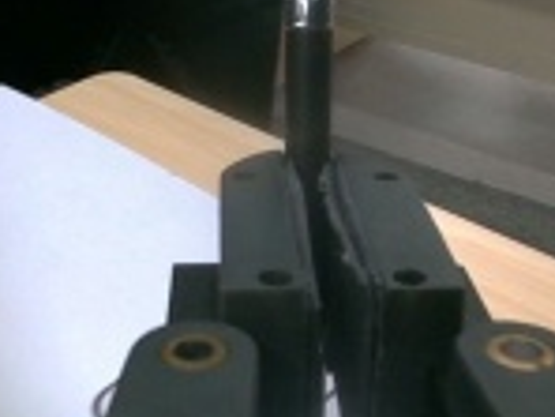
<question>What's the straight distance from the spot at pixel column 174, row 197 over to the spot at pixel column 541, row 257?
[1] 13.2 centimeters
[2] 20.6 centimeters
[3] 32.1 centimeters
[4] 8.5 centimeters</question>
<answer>[2]</answer>
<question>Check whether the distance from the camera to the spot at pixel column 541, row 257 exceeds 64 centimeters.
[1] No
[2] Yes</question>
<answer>[1]</answer>
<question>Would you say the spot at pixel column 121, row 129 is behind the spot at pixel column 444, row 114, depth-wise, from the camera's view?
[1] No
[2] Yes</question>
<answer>[1]</answer>
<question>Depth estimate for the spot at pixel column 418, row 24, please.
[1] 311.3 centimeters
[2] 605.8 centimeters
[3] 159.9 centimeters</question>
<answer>[3]</answer>
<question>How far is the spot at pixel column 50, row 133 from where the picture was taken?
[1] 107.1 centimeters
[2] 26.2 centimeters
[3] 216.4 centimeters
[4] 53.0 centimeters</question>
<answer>[4]</answer>
